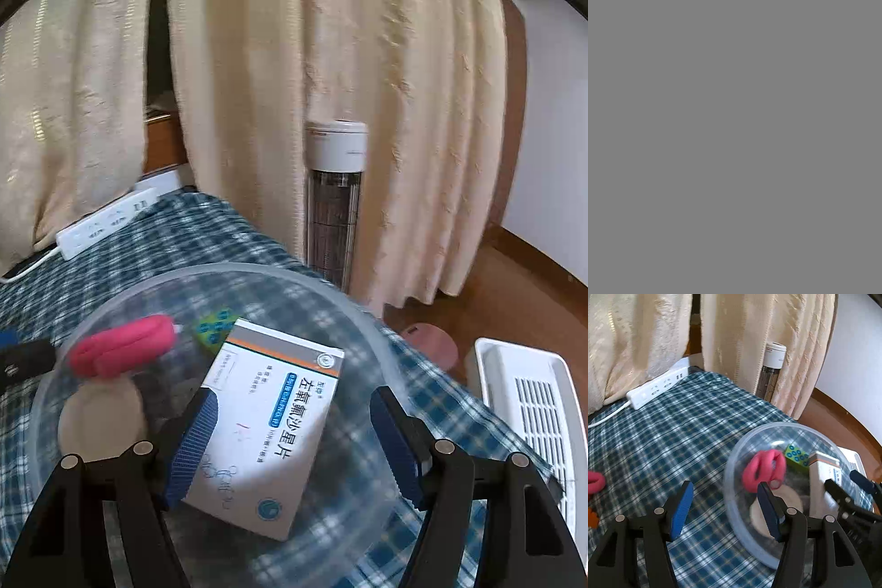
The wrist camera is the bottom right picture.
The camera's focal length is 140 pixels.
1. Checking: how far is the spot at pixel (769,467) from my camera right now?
~16.0 centimeters.
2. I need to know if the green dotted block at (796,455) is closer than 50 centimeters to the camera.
Yes.
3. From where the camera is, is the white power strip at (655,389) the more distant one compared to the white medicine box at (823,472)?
Yes.
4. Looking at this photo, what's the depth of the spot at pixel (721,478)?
~18.1 centimeters.
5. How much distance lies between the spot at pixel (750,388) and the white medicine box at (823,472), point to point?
~41.0 centimeters.
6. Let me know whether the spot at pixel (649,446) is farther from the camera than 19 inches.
No.
